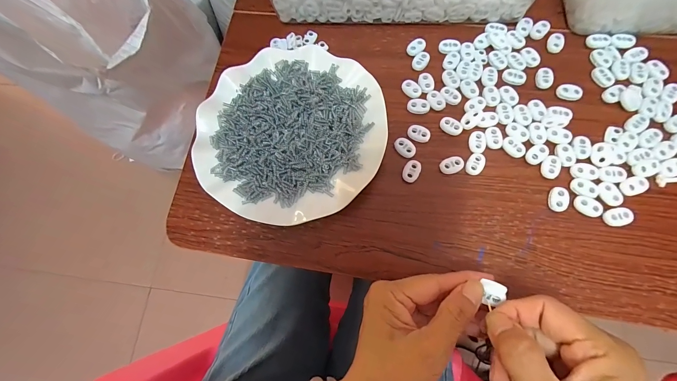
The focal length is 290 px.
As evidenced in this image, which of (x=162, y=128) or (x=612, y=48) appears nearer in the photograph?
(x=612, y=48)

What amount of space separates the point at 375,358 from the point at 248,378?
0.688ft

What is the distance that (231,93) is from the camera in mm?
301

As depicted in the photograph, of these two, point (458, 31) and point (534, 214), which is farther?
point (458, 31)

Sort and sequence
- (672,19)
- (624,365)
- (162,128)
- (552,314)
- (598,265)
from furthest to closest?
(162,128) > (672,19) > (598,265) > (552,314) > (624,365)

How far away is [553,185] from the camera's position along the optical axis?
0.880ft

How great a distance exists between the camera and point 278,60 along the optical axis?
311 mm

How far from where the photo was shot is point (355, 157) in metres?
0.275

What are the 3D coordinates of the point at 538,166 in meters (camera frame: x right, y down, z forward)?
(0.190, -0.023, 0.274)

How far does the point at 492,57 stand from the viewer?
30.7 cm

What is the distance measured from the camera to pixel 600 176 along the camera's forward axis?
26.3 cm

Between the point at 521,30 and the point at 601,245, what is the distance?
0.231m

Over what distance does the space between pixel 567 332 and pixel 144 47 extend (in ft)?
1.751

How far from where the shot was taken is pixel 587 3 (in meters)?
0.287

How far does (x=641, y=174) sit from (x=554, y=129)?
8.0 centimetres

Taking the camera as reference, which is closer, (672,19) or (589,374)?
(589,374)

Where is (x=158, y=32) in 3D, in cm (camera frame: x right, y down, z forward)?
(-26.0, -22.7, 41.6)

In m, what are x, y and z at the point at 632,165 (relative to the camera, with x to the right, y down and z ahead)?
(0.268, -0.023, 0.263)

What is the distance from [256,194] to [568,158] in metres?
0.292

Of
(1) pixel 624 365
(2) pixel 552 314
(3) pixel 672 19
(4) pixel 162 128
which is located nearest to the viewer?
(1) pixel 624 365

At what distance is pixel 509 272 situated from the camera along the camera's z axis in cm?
25.3

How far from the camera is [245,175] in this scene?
0.279 metres

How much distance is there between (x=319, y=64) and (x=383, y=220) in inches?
7.03
